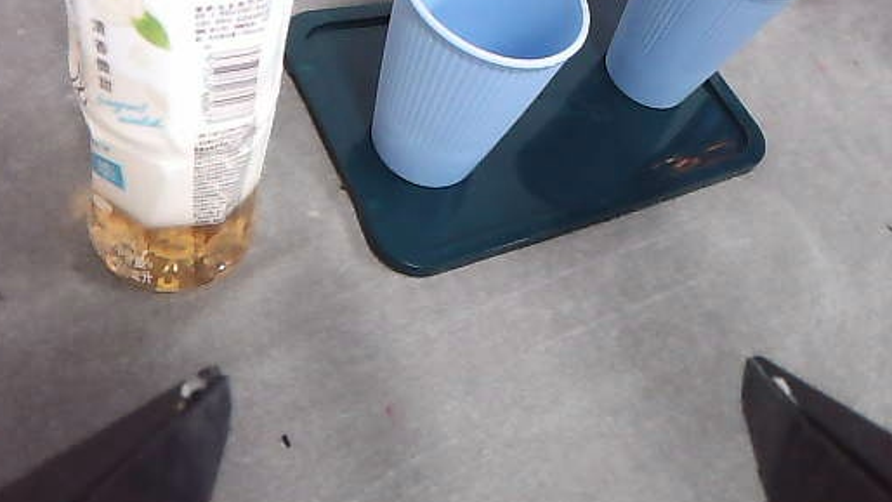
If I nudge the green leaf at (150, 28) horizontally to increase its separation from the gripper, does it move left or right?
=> Left
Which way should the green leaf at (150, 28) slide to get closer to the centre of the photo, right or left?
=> Right
